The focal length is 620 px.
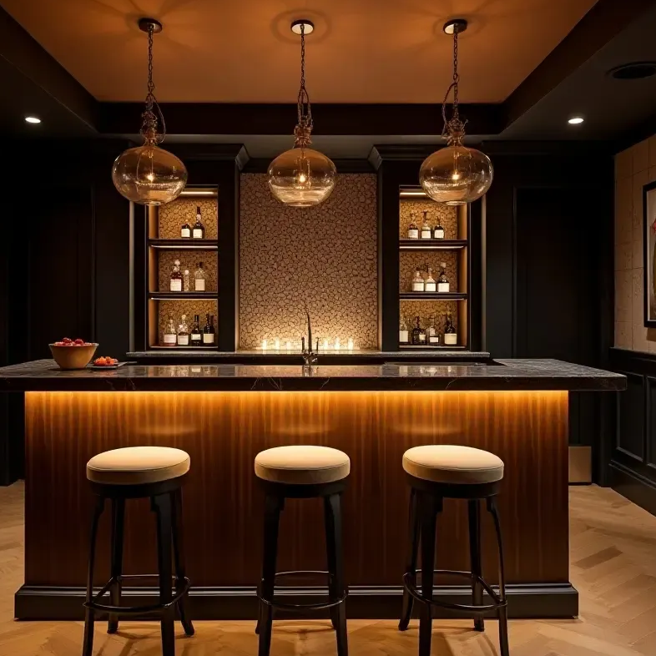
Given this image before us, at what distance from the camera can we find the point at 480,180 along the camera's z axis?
324 centimetres

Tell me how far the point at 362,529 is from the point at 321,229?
3.48m

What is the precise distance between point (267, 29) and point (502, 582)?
10.4 ft

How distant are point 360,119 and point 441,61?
1.03 meters

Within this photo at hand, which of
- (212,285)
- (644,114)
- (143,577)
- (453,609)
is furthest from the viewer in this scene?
(212,285)

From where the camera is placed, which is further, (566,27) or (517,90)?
(517,90)

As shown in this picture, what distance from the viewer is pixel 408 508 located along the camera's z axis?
9.66 ft

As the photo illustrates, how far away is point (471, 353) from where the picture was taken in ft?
17.4

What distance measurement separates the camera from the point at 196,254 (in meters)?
5.76

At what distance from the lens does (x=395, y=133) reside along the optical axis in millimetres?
5075

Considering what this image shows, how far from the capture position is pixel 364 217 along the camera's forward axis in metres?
5.90

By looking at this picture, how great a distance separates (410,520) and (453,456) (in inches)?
17.1

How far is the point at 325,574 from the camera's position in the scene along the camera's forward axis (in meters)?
2.85

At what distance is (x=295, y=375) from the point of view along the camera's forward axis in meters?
2.72

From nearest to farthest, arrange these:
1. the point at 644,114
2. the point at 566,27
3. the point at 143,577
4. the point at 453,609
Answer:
the point at 453,609 < the point at 143,577 < the point at 566,27 < the point at 644,114

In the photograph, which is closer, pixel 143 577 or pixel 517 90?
pixel 143 577

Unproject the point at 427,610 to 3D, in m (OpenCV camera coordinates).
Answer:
(0.39, 1.11, 2.43)

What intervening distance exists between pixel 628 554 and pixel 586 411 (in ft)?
6.13

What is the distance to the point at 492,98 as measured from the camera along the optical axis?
490 centimetres

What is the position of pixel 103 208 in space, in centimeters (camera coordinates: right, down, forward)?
(-192, -102, 521)

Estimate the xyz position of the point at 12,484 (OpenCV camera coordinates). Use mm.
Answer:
(-2759, 1367, 5289)

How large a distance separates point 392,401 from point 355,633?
1070 millimetres
